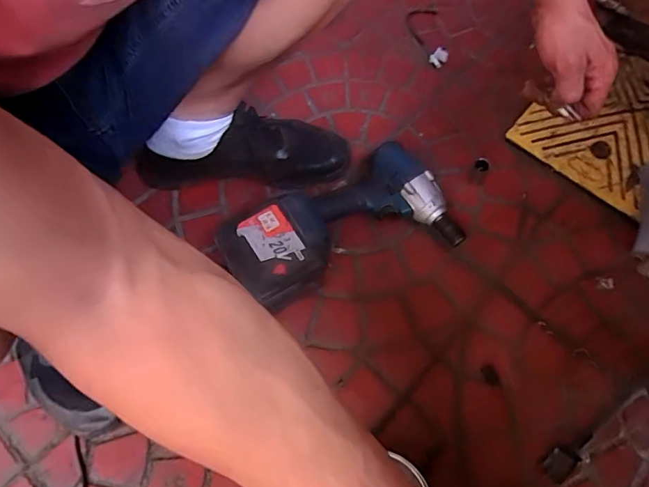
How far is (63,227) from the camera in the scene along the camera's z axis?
0.227m

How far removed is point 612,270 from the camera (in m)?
0.563

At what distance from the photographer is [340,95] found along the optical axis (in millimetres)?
736

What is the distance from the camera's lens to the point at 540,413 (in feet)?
1.648

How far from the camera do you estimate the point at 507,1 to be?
0.756m

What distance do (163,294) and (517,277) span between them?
456 mm

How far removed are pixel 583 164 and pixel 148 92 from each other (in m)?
0.564

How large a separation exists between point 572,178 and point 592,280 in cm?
15.6

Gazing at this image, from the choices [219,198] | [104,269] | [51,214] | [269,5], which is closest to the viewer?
[51,214]

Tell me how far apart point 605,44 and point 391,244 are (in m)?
0.333

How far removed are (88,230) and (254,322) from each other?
0.112 meters

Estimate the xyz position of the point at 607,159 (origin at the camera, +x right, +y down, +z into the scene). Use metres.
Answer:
(0.409, -0.121, 0.621)

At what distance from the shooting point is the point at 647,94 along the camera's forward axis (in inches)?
26.48

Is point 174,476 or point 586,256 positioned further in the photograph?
point 586,256

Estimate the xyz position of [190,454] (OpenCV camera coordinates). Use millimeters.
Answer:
(-78, 126, 287)

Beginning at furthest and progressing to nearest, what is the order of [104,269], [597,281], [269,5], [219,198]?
[219,198]
[597,281]
[269,5]
[104,269]

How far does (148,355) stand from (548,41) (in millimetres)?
442

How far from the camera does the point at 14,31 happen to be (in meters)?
0.238

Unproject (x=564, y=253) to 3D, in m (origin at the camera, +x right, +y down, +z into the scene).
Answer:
(0.320, 0.013, 0.583)

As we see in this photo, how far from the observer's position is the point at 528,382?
520mm

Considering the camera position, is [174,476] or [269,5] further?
[174,476]

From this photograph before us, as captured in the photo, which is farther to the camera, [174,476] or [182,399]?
[174,476]

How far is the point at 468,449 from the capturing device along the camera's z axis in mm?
499
